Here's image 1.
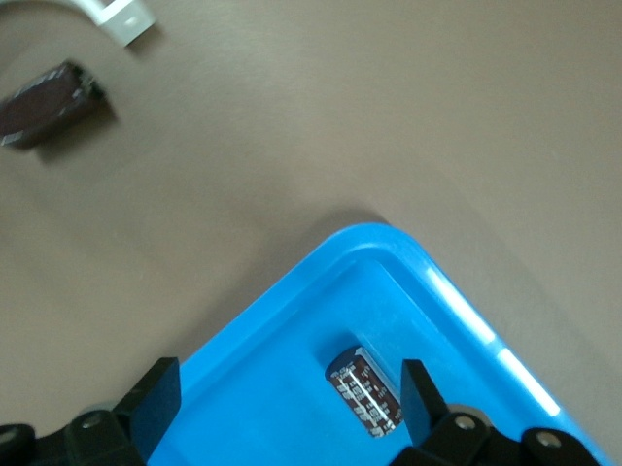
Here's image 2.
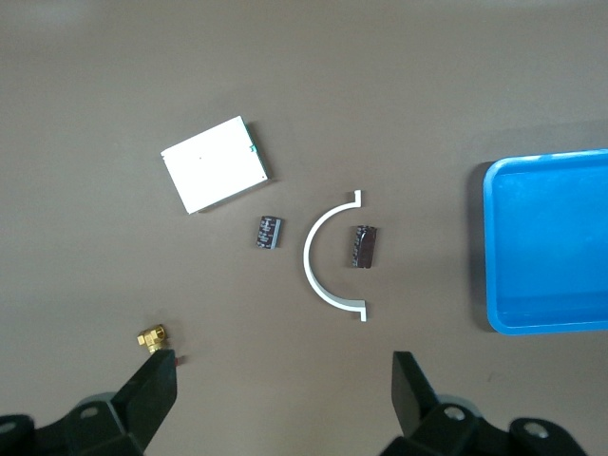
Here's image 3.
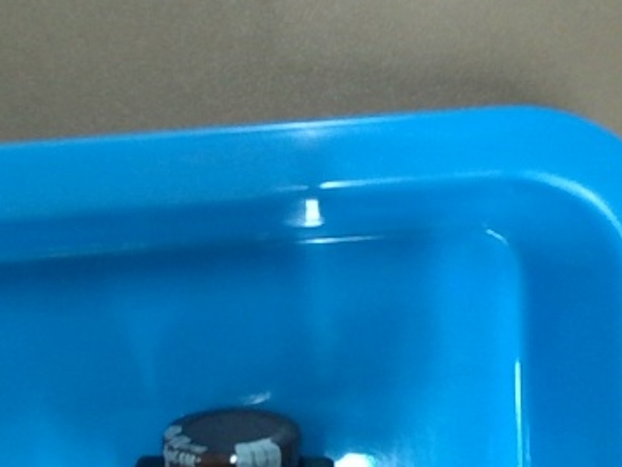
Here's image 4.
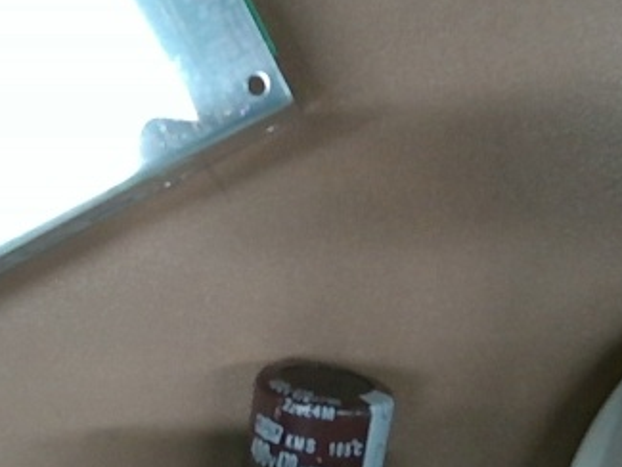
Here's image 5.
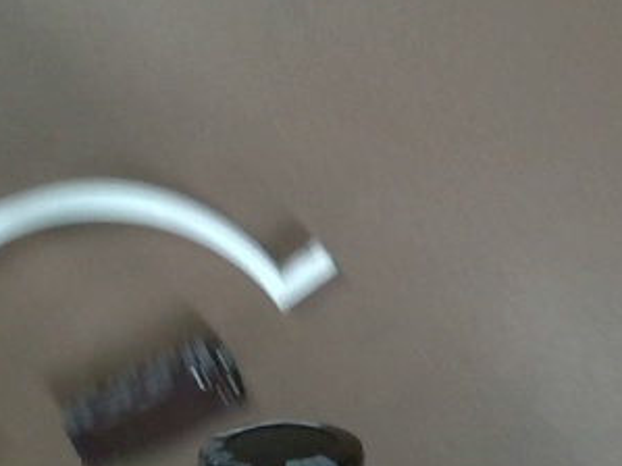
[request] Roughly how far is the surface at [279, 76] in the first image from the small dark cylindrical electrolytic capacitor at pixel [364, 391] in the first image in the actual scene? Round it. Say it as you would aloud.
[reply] twenty centimetres
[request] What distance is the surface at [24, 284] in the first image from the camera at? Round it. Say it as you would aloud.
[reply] twenty-six centimetres
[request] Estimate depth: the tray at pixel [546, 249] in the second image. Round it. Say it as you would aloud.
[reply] fifty-six centimetres
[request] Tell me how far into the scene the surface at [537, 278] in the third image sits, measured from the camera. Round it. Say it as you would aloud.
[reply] sixteen centimetres
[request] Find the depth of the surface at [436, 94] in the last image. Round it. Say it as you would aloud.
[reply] thirty centimetres
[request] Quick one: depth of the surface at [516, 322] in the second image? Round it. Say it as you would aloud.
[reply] fifty-five centimetres
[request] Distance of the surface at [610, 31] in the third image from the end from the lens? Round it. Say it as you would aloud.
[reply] sixteen centimetres
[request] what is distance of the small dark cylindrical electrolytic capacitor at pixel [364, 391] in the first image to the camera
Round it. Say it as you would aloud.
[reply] twenty-two centimetres
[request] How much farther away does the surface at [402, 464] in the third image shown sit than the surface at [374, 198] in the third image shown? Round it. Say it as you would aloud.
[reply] three centimetres
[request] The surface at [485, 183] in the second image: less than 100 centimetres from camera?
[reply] yes
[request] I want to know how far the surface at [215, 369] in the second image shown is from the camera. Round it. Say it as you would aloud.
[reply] sixty-one centimetres
